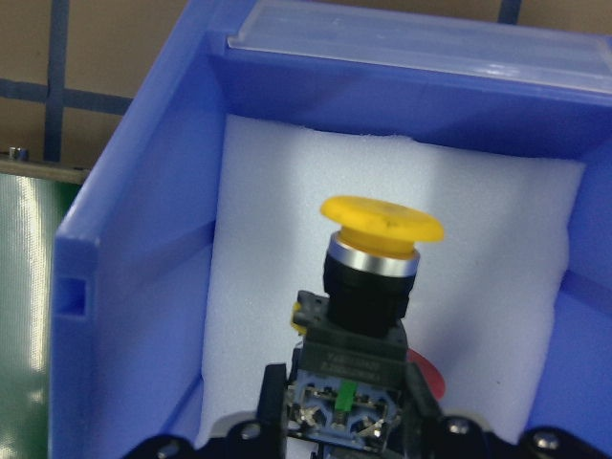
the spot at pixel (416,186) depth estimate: 23 centimeters.
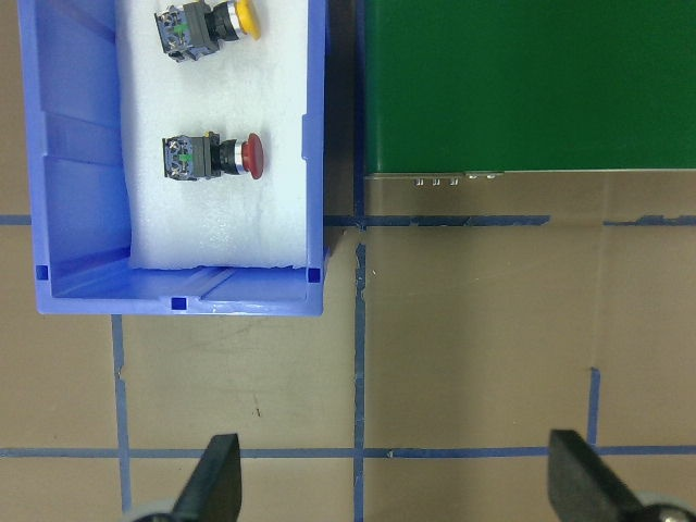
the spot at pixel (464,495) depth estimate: 53 centimeters.
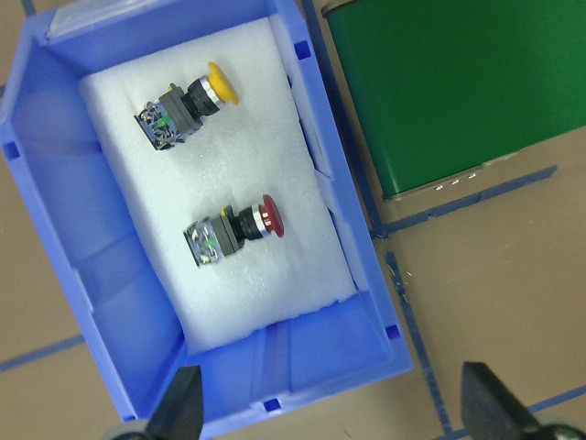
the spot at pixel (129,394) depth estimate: 27 centimeters.
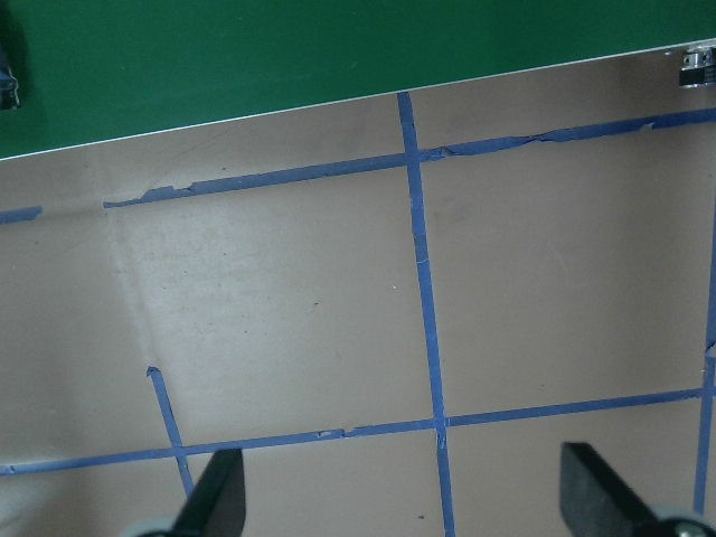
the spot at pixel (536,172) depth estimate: 40 centimeters.
